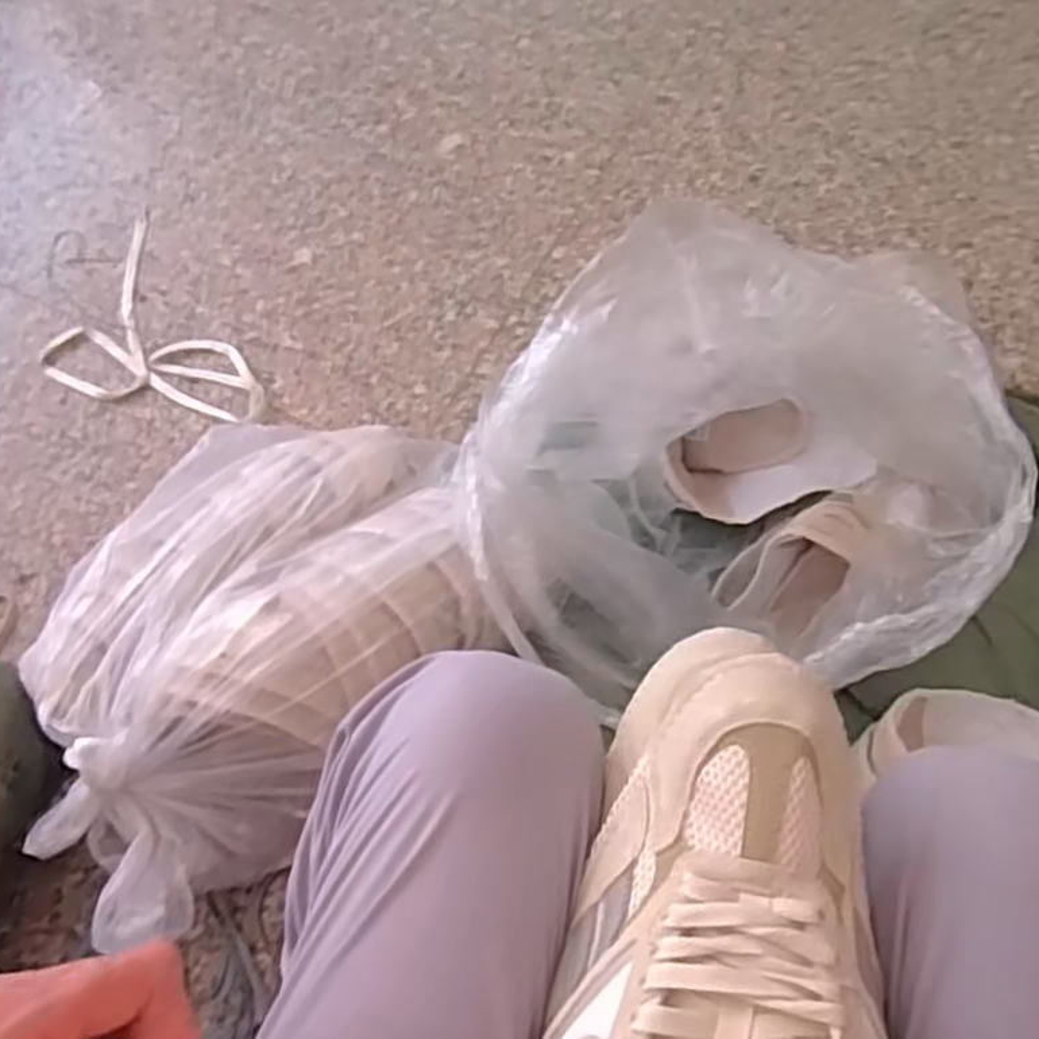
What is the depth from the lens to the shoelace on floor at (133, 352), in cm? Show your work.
Edges: (133, 225), (262, 418)
True span parallel to the image plane ≈ 24.5 cm
Apparent span = √((262 − 133)² + (418 − 225)²) = 232 px
Focal length ≈ 940 px
Depth = focal length × true span / apparent span = 940 × 24.5 / 232 = 99.3 cm
